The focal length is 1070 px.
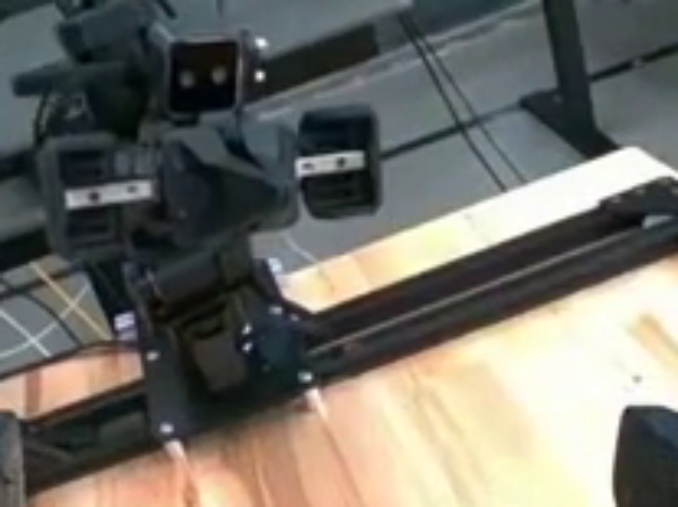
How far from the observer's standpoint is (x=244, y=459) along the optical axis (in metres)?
0.737

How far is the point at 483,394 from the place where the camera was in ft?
2.401

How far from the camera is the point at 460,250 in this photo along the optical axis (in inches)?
35.43

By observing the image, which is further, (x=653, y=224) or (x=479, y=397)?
(x=653, y=224)

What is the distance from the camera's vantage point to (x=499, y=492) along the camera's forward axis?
25.40 inches

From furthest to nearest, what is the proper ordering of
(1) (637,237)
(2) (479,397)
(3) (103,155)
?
1. (1) (637,237)
2. (2) (479,397)
3. (3) (103,155)

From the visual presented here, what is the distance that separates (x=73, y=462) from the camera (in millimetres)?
761

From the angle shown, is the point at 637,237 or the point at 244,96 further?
the point at 637,237

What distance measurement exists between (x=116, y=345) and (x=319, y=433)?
10.13 inches

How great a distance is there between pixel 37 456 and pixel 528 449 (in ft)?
1.146

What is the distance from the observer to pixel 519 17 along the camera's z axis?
12.871 feet

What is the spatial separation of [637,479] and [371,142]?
500 mm

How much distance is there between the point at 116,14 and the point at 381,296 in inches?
13.28

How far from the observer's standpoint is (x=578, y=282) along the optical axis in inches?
31.94

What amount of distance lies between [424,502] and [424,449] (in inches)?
1.94

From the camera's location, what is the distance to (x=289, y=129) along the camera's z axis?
560 millimetres

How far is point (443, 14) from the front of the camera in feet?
12.776

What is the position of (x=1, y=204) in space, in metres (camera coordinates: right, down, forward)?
(-0.370, -0.054, 1.130)

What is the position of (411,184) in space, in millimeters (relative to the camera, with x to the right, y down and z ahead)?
(199, -198, 3105)

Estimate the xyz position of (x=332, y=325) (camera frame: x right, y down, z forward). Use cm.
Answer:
(-0.7, 5.6, 82.7)

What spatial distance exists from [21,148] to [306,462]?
0.612 m

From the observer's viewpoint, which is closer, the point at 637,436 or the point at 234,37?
the point at 637,436

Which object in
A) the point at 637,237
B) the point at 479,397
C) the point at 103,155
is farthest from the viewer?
the point at 637,237
